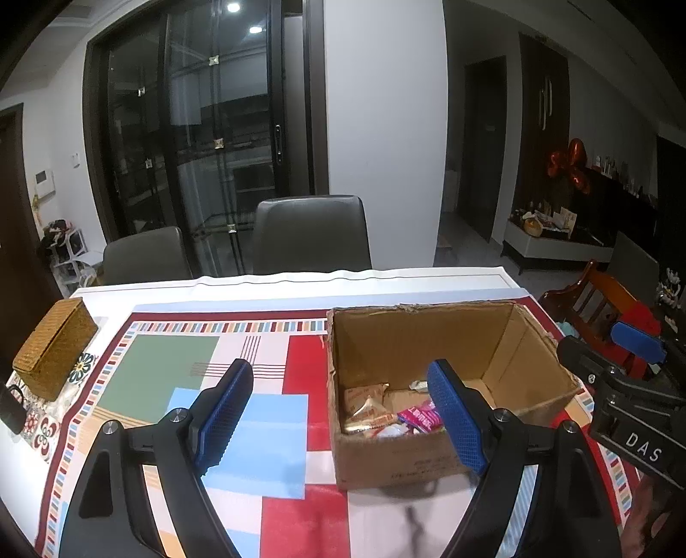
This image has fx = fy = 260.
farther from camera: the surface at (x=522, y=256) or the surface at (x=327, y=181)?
the surface at (x=522, y=256)
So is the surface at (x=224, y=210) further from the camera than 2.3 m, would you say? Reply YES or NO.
NO
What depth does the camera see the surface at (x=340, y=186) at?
1.22 m
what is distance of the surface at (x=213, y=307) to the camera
0.53 m
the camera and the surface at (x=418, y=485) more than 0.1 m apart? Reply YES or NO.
YES
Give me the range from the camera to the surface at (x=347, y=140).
1.09 m
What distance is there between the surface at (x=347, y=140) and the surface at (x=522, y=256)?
1.84 m
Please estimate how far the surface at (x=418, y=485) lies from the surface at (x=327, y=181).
1.25 m
